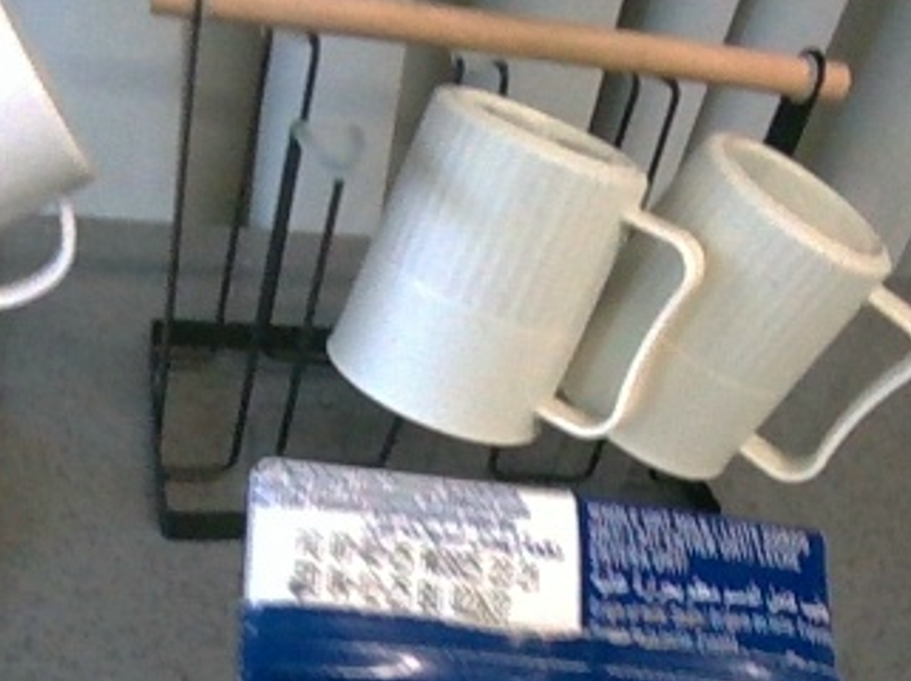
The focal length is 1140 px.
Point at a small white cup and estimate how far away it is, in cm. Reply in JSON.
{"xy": [796, 259], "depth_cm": 35.3}
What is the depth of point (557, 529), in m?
0.125
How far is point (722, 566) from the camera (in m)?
0.126
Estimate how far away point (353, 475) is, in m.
0.127
